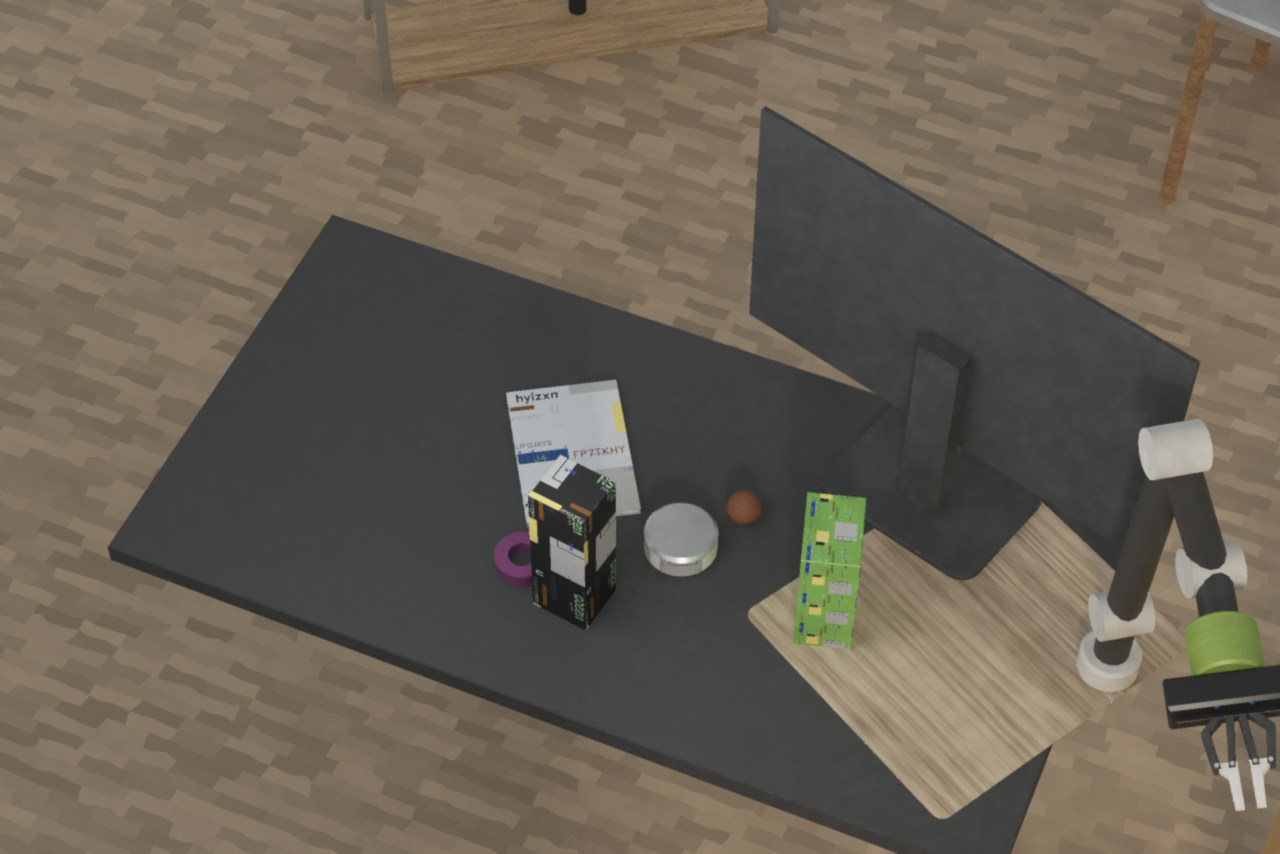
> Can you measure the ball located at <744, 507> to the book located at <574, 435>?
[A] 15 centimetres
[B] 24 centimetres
B
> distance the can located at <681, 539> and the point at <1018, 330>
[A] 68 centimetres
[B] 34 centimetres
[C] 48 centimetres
C
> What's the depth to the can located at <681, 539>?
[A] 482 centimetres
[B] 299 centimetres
B
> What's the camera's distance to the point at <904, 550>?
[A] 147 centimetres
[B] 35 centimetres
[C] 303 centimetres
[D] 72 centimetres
C
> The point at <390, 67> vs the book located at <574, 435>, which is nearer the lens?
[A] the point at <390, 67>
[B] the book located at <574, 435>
B
